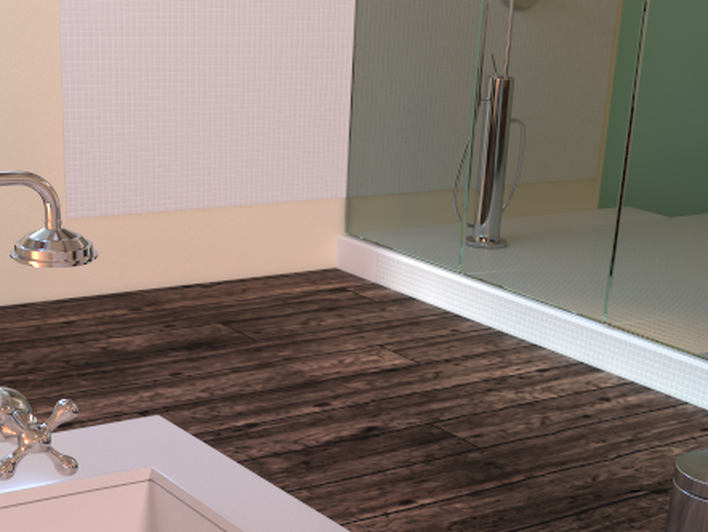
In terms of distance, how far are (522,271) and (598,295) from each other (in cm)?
34

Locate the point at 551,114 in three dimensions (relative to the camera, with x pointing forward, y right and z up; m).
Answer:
(4.28, 0.59, 0.45)

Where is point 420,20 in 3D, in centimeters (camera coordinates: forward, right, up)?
(475, 22, 79)

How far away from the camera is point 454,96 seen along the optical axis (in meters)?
4.64

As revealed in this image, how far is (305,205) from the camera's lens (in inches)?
201

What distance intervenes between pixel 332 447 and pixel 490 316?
49.6 inches

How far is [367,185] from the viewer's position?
16.7 feet

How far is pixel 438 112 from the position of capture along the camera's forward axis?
4716mm

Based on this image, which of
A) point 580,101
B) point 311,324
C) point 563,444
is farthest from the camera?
point 311,324

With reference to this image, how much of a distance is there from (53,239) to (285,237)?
3.89 metres

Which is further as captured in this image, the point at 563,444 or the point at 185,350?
the point at 185,350

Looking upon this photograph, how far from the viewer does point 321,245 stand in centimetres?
520

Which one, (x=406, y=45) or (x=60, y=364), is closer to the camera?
(x=60, y=364)

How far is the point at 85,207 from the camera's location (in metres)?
4.63

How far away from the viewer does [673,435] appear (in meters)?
3.63

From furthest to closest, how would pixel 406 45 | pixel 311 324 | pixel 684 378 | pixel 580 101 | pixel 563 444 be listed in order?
1. pixel 406 45
2. pixel 311 324
3. pixel 580 101
4. pixel 684 378
5. pixel 563 444

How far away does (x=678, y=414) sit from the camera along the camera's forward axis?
3.80 metres

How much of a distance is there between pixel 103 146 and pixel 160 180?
0.77 feet

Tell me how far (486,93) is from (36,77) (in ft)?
4.49

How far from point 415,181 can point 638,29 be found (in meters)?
1.12

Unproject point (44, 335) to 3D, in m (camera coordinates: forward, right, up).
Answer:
(4.25, -0.91, -0.21)

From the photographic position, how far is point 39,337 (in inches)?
167

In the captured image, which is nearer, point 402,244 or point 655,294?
point 655,294
